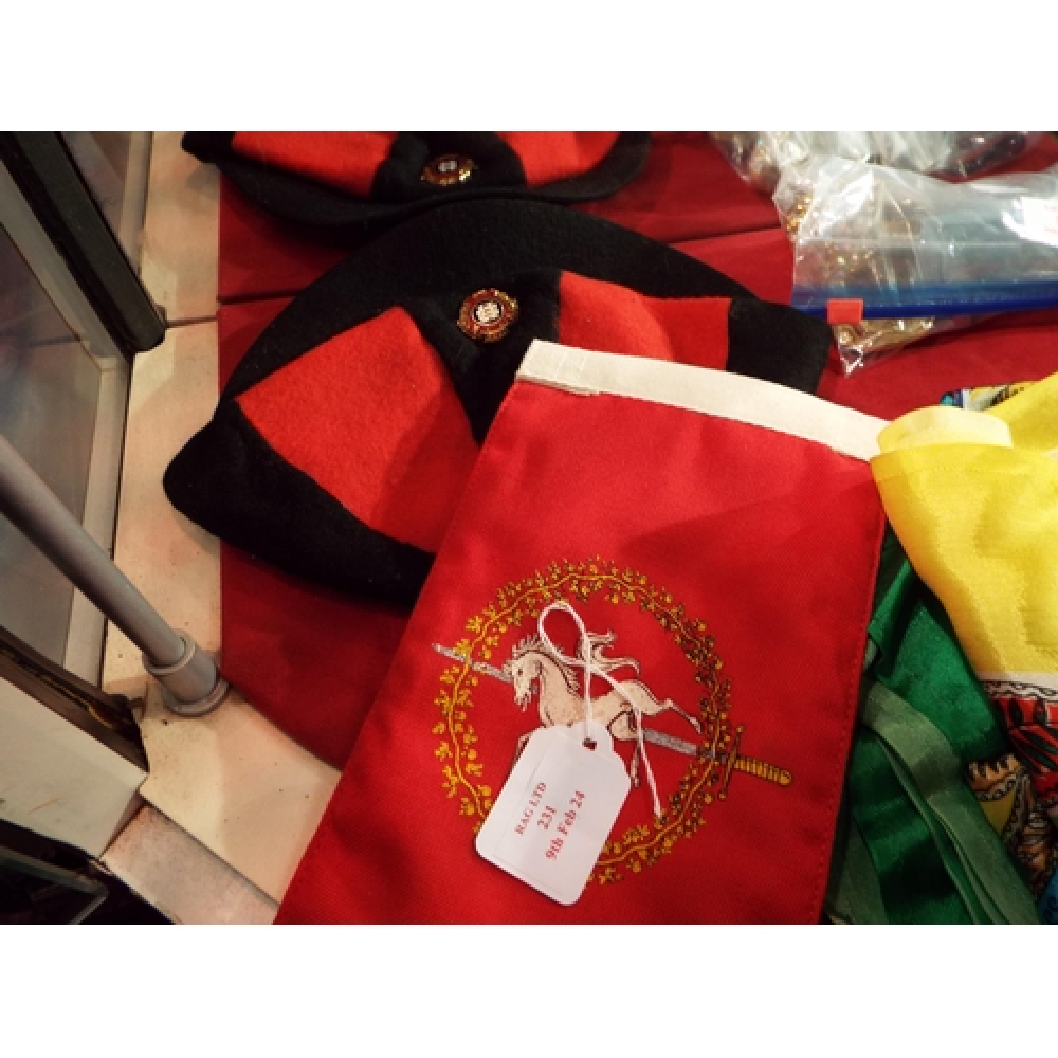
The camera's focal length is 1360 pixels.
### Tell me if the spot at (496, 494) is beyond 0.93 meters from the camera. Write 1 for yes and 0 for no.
0

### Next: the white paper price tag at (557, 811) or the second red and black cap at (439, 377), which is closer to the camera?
The white paper price tag.

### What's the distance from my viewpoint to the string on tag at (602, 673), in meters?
About 0.400 meters.

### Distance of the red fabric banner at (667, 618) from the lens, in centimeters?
About 40.7 centimeters.

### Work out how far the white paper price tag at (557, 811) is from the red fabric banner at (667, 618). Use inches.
About 2.6 inches.

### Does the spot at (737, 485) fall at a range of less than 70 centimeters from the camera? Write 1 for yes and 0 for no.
1

